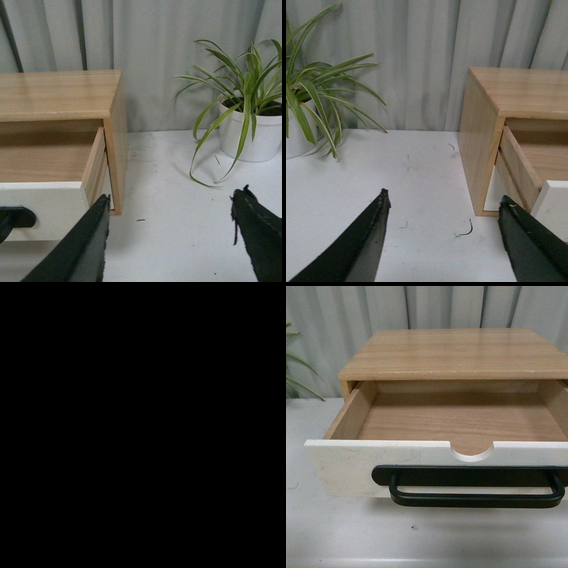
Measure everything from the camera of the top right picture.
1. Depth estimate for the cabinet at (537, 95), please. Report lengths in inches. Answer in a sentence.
From the viewpoint of this photo, the cabinet at (537, 95) is 15.1 inches away.
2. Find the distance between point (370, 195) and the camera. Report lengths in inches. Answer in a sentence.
Point (370, 195) lies at roughly 18.1 inches from the camera.
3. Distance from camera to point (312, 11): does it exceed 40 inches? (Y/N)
N.
